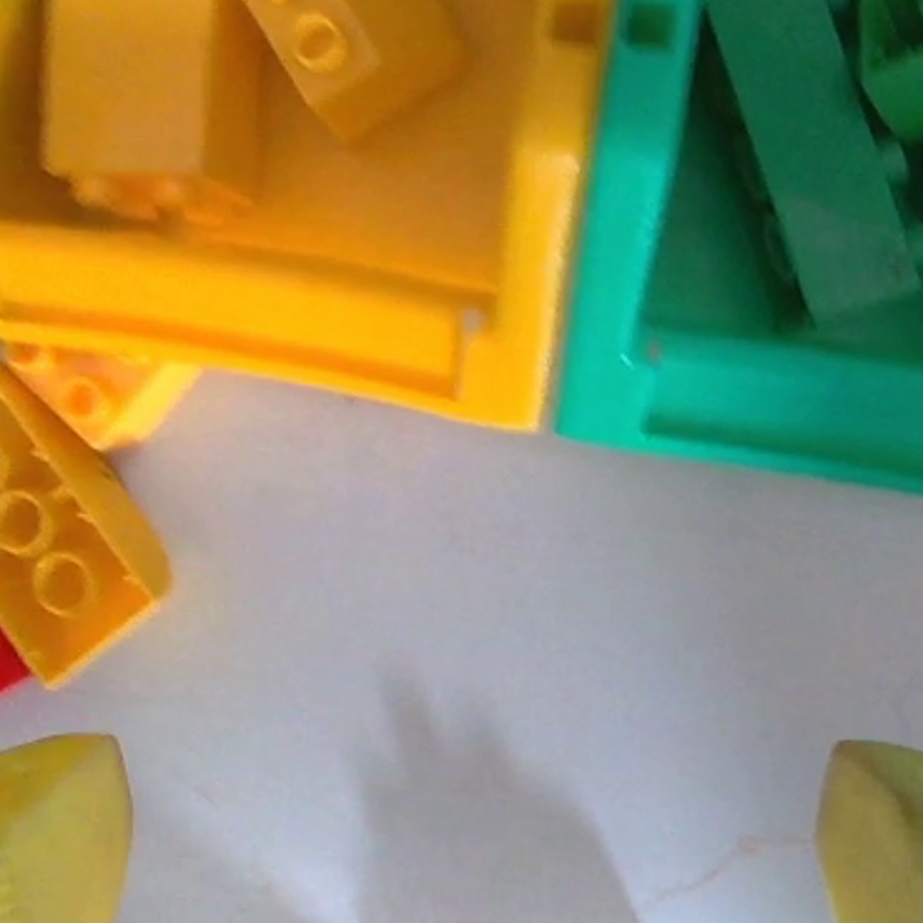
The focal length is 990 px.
<question>If the gripper shifted slightly right, as seen from its camera, would its distance to the yellow plastic brick seen at (31, 515) become smaller or larger?</question>
<answer>Larger.</answer>
<question>If this picture were rotated 180 degrees, would the yellow plastic brick seen at (31, 515) end up to the left or right of the yellow lego seen at (349, 13)?</question>
<answer>Right.</answer>
